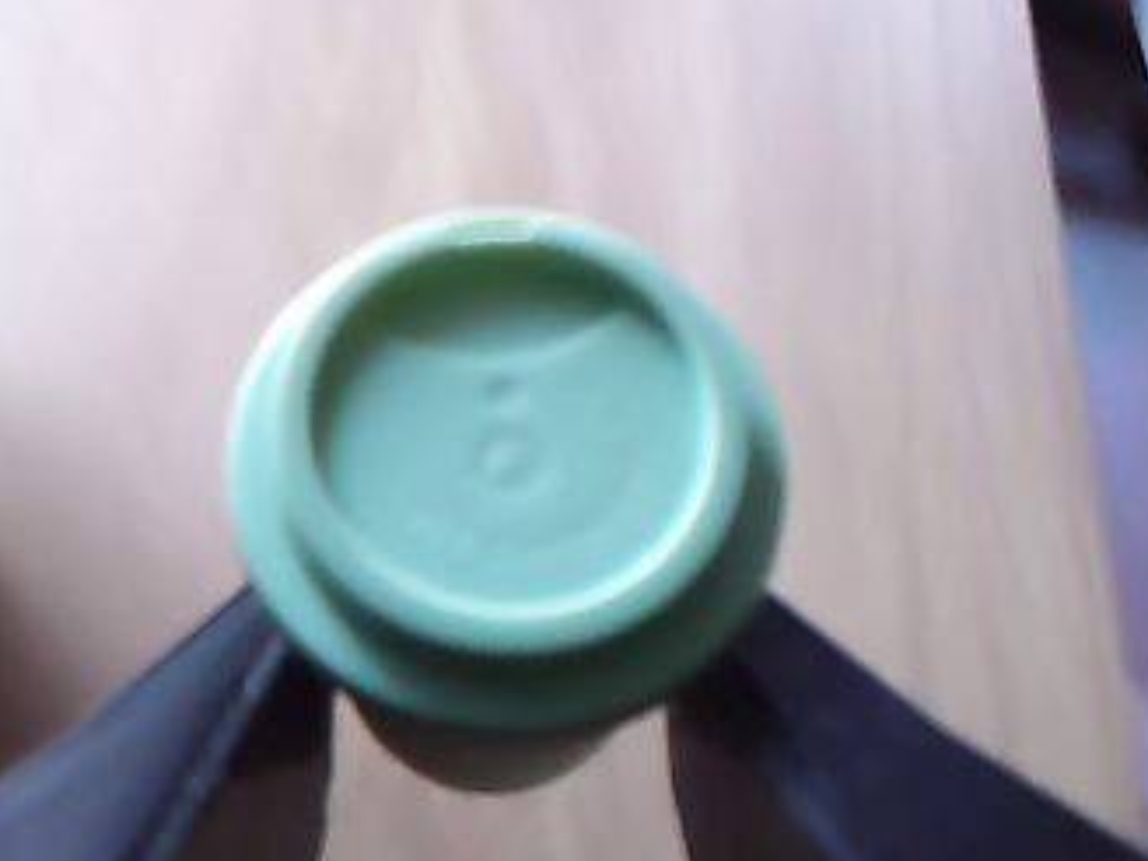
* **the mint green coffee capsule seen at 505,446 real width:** 3.5 cm
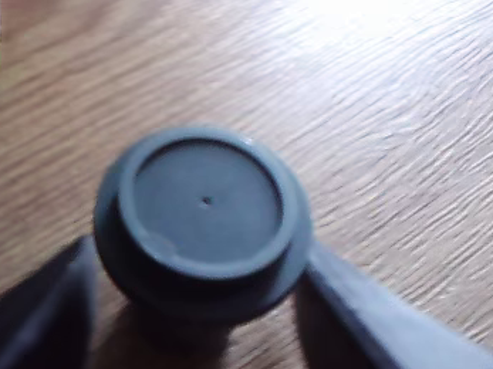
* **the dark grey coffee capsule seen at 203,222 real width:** 3.4 cm
